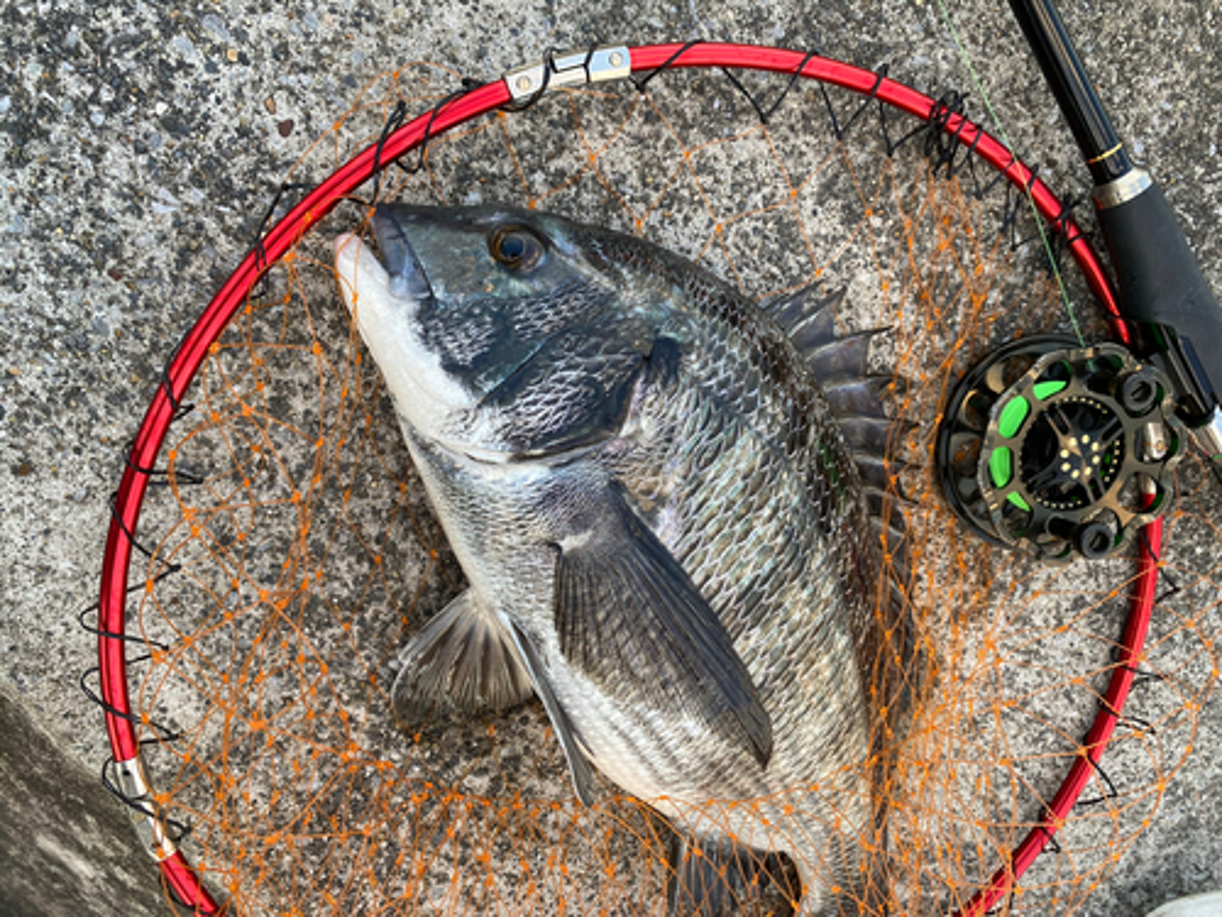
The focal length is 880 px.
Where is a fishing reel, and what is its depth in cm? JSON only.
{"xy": [1059, 448], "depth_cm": 35.4}
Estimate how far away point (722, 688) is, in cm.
28.9
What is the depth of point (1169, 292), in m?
0.35
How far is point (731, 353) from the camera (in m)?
0.29
